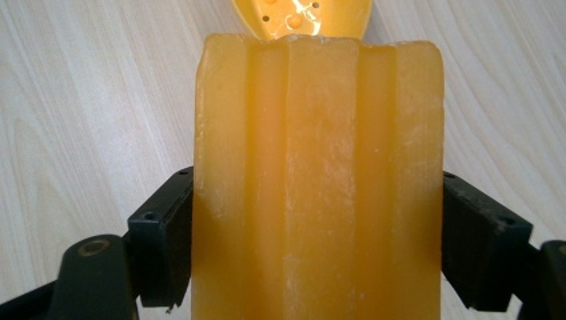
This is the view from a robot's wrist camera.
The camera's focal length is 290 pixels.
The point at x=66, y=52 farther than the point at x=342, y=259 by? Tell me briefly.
11.6 cm farther.

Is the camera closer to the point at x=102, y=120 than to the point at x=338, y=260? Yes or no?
no

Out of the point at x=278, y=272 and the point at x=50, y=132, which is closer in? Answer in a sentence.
The point at x=278, y=272 sits closer.

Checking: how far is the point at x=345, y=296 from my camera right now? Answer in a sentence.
It's 7.4 cm away.

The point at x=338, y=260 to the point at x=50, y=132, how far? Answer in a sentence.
It's about 20.0 cm.

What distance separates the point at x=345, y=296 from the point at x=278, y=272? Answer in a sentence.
They're about 1.8 cm apart.

